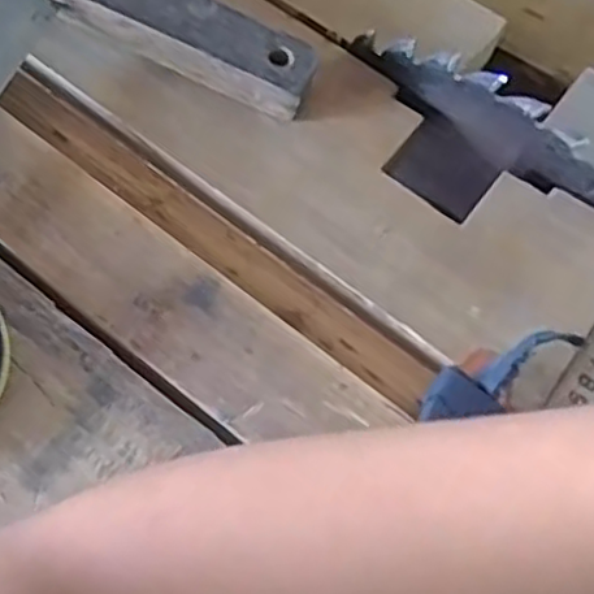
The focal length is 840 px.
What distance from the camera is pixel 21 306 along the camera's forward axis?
35.7 centimetres

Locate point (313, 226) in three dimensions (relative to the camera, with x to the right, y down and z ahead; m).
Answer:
(0.007, -0.033, 0.397)

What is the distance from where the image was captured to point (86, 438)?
0.339 m

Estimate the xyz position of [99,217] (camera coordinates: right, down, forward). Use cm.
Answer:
(-9.1, -3.7, 38.0)

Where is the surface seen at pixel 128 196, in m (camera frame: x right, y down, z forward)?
(-0.083, -0.049, 0.405)

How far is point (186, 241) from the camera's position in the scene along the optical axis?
1.327ft

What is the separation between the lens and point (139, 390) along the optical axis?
13.84 inches

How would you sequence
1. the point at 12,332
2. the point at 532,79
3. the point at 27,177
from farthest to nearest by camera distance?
the point at 532,79 → the point at 27,177 → the point at 12,332

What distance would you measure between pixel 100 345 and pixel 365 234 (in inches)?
5.24

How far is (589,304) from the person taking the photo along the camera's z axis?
397 millimetres

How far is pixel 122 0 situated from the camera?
394mm

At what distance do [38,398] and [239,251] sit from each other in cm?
11.9

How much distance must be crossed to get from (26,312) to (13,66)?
0.399 ft

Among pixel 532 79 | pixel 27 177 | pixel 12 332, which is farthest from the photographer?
pixel 532 79

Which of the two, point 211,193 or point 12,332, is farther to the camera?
point 211,193

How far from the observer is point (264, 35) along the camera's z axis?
408 millimetres

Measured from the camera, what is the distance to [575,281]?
0.397 meters

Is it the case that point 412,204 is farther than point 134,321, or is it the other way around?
point 412,204

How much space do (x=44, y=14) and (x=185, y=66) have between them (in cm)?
7.5

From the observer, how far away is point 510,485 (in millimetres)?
218

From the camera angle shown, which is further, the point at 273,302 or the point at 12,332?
the point at 273,302

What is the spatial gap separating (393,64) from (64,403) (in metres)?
0.235

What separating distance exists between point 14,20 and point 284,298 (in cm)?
19.0
